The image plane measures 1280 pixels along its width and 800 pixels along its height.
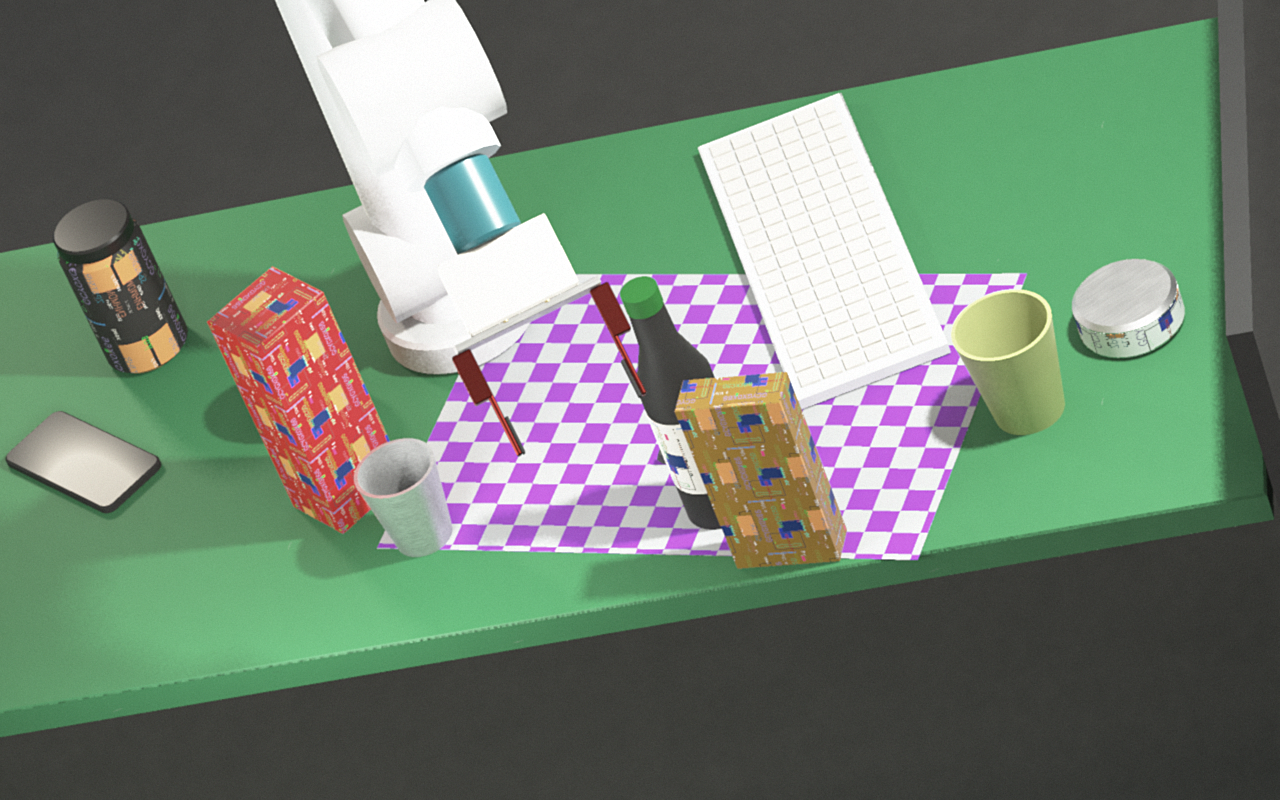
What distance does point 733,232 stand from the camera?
14.825ft

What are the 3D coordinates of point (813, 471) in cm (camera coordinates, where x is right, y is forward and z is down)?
(13.3, 416.3, 5.5)

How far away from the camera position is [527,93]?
228.30 inches

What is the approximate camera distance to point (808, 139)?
4.575 meters

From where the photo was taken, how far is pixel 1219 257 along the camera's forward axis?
4338mm

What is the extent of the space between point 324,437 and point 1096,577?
3.087 ft

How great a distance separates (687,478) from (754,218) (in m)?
0.352

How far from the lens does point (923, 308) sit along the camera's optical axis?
172.30 inches

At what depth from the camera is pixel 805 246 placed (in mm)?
4473

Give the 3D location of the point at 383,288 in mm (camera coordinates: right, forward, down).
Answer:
(-210, 4451, -91)

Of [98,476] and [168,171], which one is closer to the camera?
[98,476]

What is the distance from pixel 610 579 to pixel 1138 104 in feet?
2.059

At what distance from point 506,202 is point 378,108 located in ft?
0.386

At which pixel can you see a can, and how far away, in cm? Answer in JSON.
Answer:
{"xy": [1128, 308], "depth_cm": 427.1}

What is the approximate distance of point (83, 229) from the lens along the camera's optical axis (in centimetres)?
457.0

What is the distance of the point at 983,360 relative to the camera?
418.9cm

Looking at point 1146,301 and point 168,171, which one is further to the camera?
point 168,171

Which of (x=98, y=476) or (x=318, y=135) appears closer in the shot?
(x=98, y=476)
